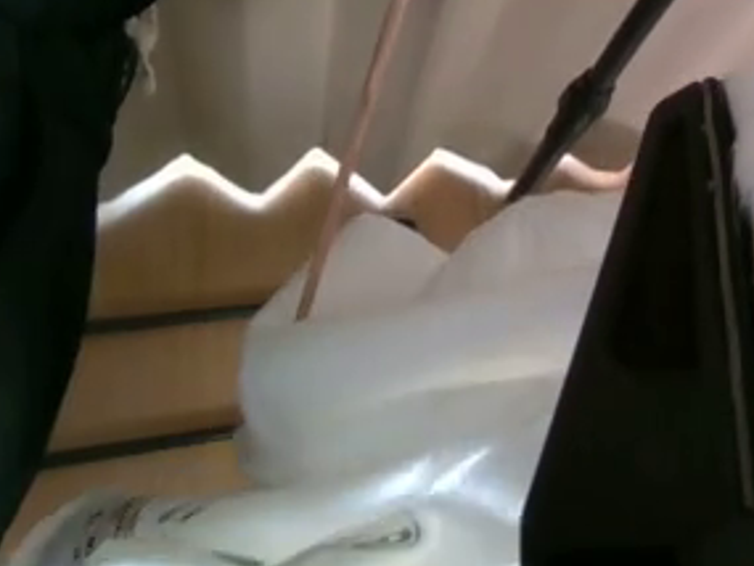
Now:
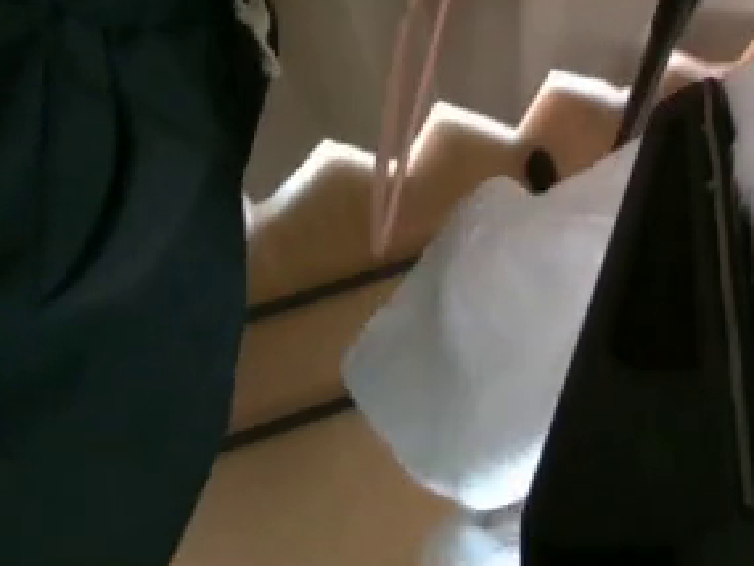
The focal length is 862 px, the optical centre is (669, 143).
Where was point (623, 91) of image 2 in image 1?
[506, 181]
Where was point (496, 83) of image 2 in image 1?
[378, 146]
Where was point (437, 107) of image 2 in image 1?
[313, 152]
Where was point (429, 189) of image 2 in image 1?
[284, 231]
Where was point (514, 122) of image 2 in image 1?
[387, 188]
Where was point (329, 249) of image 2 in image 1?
[154, 273]
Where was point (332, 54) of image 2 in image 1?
[218, 78]
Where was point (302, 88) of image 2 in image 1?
[177, 104]
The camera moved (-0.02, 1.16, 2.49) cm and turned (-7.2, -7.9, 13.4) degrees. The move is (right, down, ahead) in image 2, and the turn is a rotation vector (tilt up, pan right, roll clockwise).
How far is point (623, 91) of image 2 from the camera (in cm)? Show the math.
In image 1: (506, 181)
Lens distortion: small
Without the rotation = (506, 181) rotated by (7.2, 7.9, -13.4) degrees = (626, 96)
Shift in y = 96 − 91 = 5 px, too small to triangulate
Depth by eye ≈ 152.6 cm
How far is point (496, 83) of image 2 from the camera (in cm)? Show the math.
In image 1: (378, 146)
Lens distortion: small
Without the rotation = (378, 146) rotated by (7.2, 7.9, -13.4) degrees = (500, 92)
Shift in y = 92 − 83 = 9 px, too small to triangulate
Depth by eye ≈ 132.2 cm
